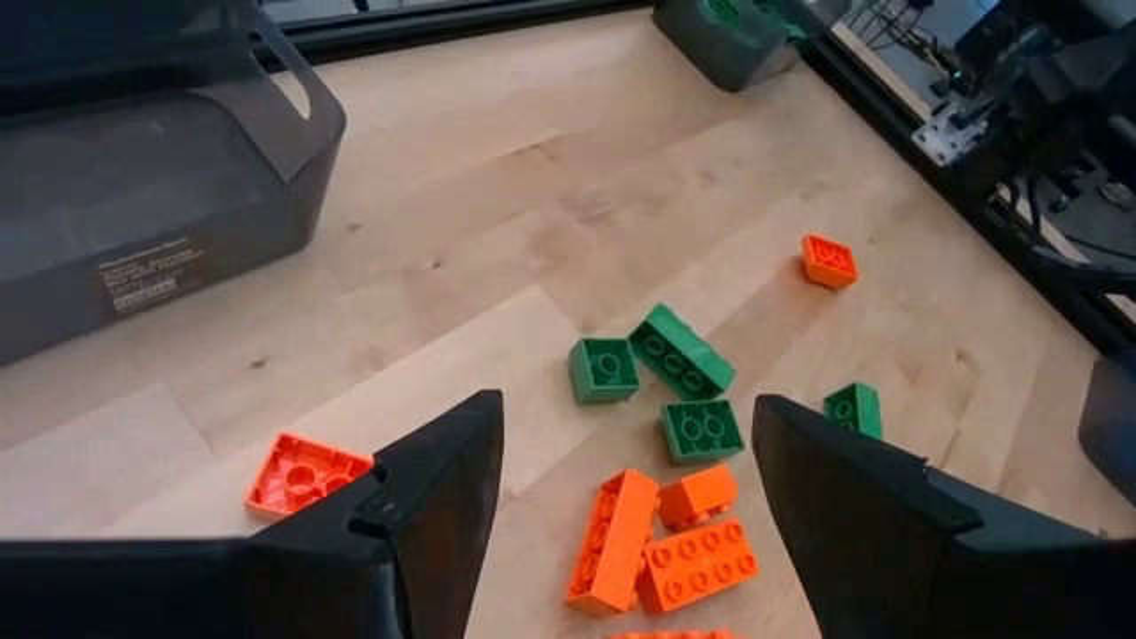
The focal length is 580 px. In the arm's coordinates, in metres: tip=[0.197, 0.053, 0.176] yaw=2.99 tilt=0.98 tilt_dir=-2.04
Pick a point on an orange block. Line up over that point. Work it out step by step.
Orange block: at (703, 560)
Going straight down, the gripper lands at: (419, 574)
Gap right in the picture ≈ 0.139 m
Gap up in the picture ≈ 0.011 m
Picture right, in the arm's axes = (cos(yaw), sin(yaw)) = (cos(2.99), sin(2.99)) = (-0.989, 0.151)
Picture up, in the arm's axes = (-sin(yaw), cos(yaw)) = (-0.151, -0.989)
Move = gap right · picture right + gap up · picture up = 0.139 · (-0.989, 0.151) + 0.011 · (-0.151, -0.989) = (-0.139, 0.010) m
Target = tip + move = (0.197, 0.053) + (-0.139, 0.010) = (0.058, 0.063) m
Distance to move = √((-0.139)² + 0.010²) = 0.139 m
Lined up already (within 0.02 m)? 0.139 ≥ 0.02, so no
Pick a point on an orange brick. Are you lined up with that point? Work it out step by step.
Orange brick: at (700, 496)
Going straight down, the gripper lands at: (419, 574)
Gap right in the picture ≈ 0.132 m
Gap up in the picture ≈ 0.040 m
Picture right, in the arm's axes = (cos(yaw), sin(yaw)) = (cos(2.99), sin(2.99)) = (-0.989, 0.151)
Picture up, in the arm's axes = (-sin(yaw), cos(yaw)) = (-0.151, -0.989)
Move = gap right · picture right + gap up · picture up = 0.132 · (-0.989, 0.151) + 0.040 · (-0.151, -0.989) = (-0.137, -0.020) m
Target = tip + move = (0.197, 0.053) + (-0.137, -0.020) = (0.060, 0.033) m
Distance to move = √((-0.137)² + (-0.020)²) = 0.138 m
Lined up (within 0.02 m)? 0.138 ≥ 0.02, so no
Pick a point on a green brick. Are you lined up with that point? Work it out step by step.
Green brick: at (671, 352)
Going straight down, the gripper lands at: (419, 574)
Gap right in the picture ≈ 0.133 m
Gap up in the picture ≈ 0.134 m
Picture right, in the arm's axes = (cos(yaw), sin(yaw)) = (cos(2.99), sin(2.99)) = (-0.989, 0.151)
Picture up, in the arm's axes = (-sin(yaw), cos(yaw)) = (-0.151, -0.989)
Move = gap right · picture right + gap up · picture up = 0.133 · (-0.989, 0.151) + 0.134 · (-0.151, -0.989) = (-0.152, -0.112) m
Target = tip + move = (0.197, 0.053) + (-0.152, -0.112) = (0.045, -0.059) m
Distance to move = √((-0.152)² + (-0.112)²) = 0.189 m
Lined up (within 0.02 m)? 0.189 ≥ 0.02, so no
